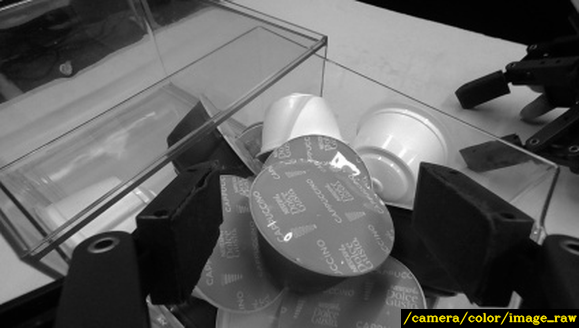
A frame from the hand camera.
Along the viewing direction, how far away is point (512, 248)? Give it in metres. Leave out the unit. 0.069
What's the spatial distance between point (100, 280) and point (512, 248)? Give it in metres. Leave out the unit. 0.088
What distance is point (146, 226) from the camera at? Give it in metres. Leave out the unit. 0.066
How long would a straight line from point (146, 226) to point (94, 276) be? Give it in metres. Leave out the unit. 0.014
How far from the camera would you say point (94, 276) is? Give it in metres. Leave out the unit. 0.054
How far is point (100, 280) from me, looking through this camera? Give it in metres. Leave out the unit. 0.054
